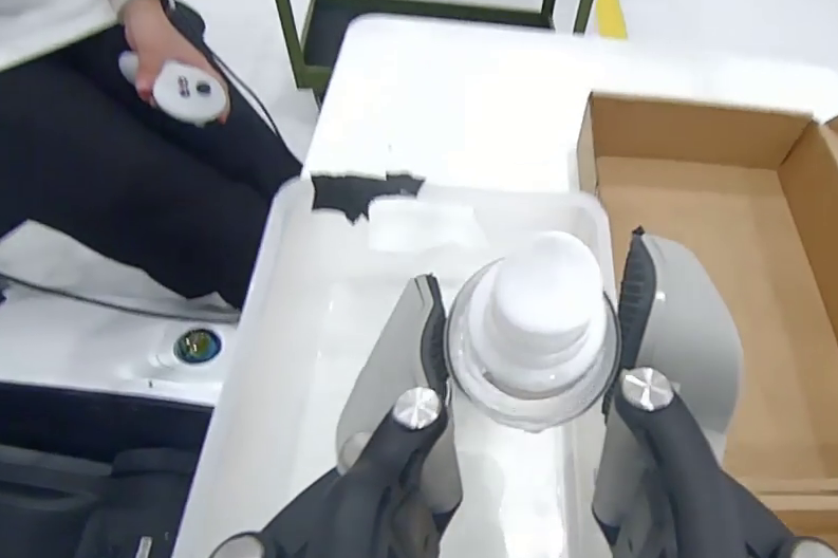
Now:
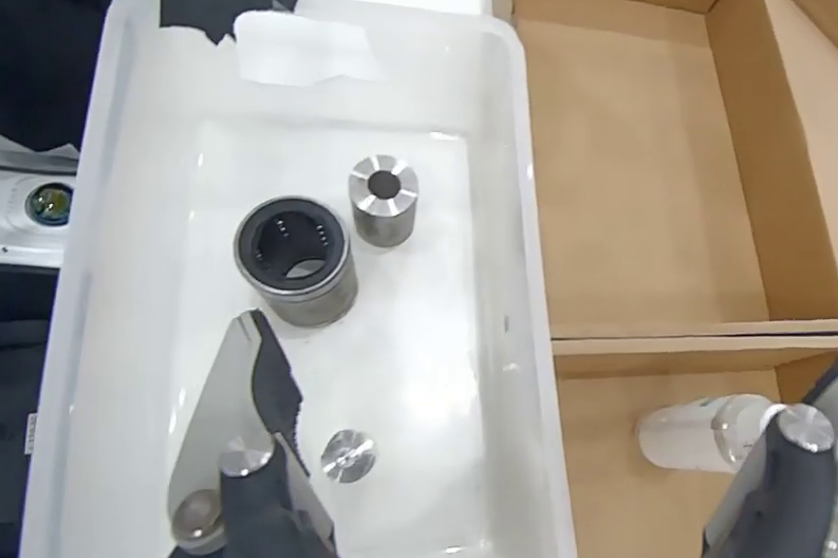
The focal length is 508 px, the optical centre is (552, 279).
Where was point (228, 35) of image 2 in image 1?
[363, 215]
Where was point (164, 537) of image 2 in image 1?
out of view
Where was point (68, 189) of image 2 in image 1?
[212, 334]
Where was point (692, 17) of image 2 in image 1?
[765, 173]
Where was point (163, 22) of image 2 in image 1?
[314, 208]
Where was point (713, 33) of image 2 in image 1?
[787, 185]
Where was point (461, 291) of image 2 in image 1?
[549, 438]
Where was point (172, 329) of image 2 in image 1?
[289, 468]
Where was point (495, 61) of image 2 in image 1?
[583, 228]
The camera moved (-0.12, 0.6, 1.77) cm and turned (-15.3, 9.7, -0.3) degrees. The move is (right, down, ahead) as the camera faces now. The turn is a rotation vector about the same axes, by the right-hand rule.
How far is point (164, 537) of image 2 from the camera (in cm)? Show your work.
In image 1: out of view, so can't triangulate
Depth by eye ≈ 24.4 cm
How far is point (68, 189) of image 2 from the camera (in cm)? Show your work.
In image 1: (212, 334)
Lens distortion: too large to triangulate
Depth by eye ≈ 47.0 cm
